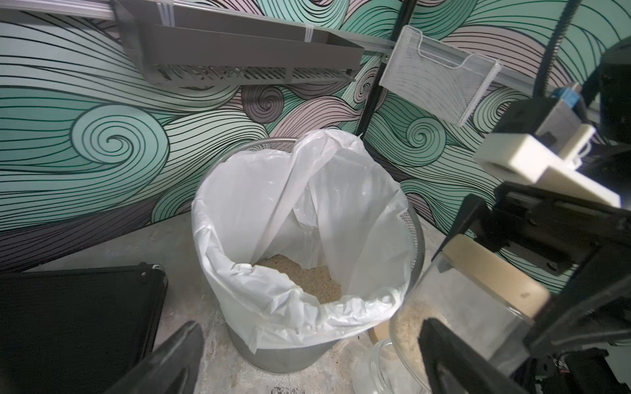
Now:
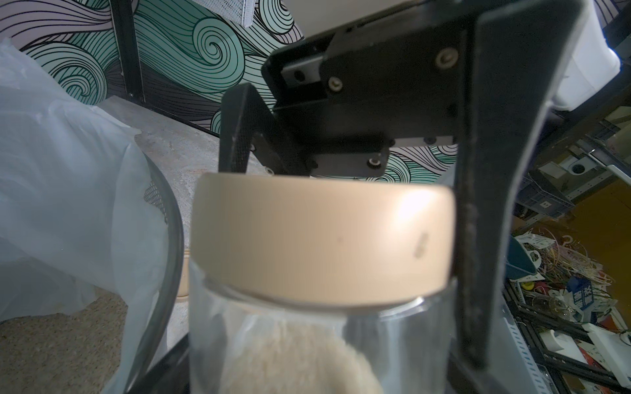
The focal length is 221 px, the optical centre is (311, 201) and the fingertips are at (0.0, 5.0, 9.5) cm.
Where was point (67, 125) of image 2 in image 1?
[372, 174]
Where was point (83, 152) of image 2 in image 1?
[371, 188]
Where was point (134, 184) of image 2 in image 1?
[397, 209]
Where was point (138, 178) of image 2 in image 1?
[400, 207]
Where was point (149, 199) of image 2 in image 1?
[402, 217]
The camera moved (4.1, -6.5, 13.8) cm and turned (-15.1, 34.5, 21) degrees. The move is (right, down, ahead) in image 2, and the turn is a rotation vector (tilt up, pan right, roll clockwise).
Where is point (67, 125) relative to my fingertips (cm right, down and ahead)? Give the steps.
In image 1: (372, 174)
Lens distortion: small
Without the rotation = (372, 174) rotated by (15.1, -34.5, -21) degrees = (208, 112)
Disparity in x = 208 - 67 = 141 px
Pixels from centre = 208 - 311 = -103 px
Depth = (focal length * move right - pixels from centre * move ahead) / disparity = (221 * 4.1 - (-103) * 13.8) / 141 = (906.1 - (-1421.4)) / 141 = 2327.5 / 141 = 16.5 cm
Right of the camera ≈ -18.3 cm
Down from the camera ≈ -5.3 cm
Offset = (right, down, depth) - fingertips = (-18.3, -5.3, 16.5) - (0.0, 5.0, 9.5) = (-18.3, -10.3, 7.0) cm
Between the fingers? no
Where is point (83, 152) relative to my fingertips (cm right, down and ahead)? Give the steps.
In image 1: (371, 188)
Lens distortion: small
Without the rotation = (371, 188) rotated by (15.1, -34.5, -21) degrees = (214, 129)
Disparity in x = 214 - 83 = 131 px
Pixels from centre = 214 - 311 = -97 px
Depth = (focal length * move right - pixels from centre * move ahead) / disparity = (221 * 4.1 - (-97) * 13.8) / 131 = (906.1 - (-1338.6)) / 131 = 2244.7 / 131 = 17.1 cm
Right of the camera ≈ -17.7 cm
Down from the camera ≈ -3.6 cm
Offset = (right, down, depth) - fingertips = (-17.7, -3.6, 17.1) - (0.0, 5.0, 9.5) = (-17.7, -8.6, 7.6) cm
Between the fingers? no
